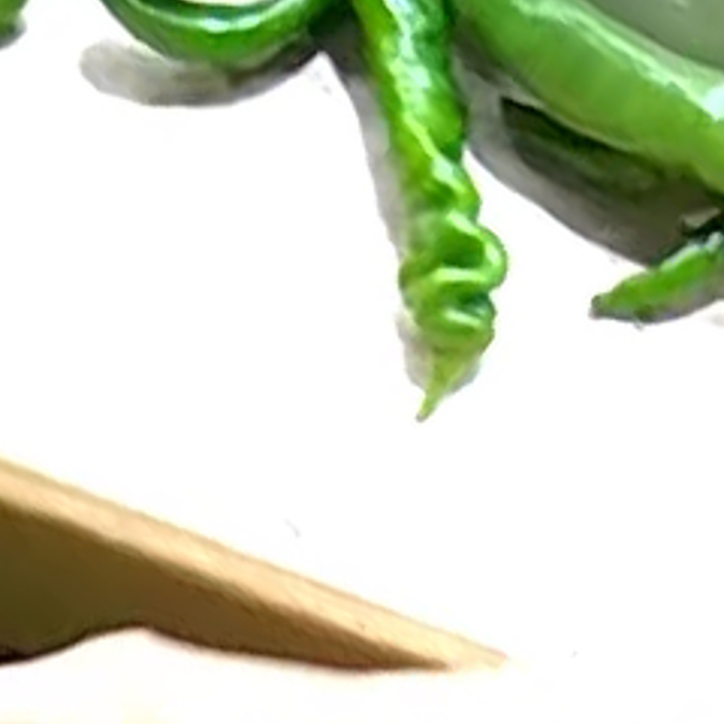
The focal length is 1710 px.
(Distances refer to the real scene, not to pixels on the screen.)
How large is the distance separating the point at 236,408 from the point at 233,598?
18.4 cm

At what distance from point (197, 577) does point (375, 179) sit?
0.246 m

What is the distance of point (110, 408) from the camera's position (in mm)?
530

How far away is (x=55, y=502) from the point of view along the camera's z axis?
364mm

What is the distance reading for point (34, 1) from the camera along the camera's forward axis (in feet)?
2.013

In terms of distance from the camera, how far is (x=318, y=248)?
1.869ft

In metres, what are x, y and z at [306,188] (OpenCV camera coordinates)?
(-0.019, -0.058, 0.581)

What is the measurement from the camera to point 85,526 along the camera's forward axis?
1.189ft

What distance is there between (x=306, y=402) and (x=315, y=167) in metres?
0.091

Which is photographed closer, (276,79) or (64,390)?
(64,390)

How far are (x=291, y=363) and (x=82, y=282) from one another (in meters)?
0.072

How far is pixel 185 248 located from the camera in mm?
567

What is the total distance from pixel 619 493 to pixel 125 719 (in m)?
0.273

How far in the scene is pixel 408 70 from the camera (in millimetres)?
553

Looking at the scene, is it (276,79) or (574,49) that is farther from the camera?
(276,79)

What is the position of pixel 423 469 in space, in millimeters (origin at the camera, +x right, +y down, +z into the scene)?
(19, 33, 523)

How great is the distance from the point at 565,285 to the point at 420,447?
0.245 ft

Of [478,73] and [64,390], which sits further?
[478,73]

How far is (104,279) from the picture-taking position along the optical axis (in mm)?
558

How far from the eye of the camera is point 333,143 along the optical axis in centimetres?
58.9

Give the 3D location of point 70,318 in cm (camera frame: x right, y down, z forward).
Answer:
(-9.2, -1.4, 54.4)
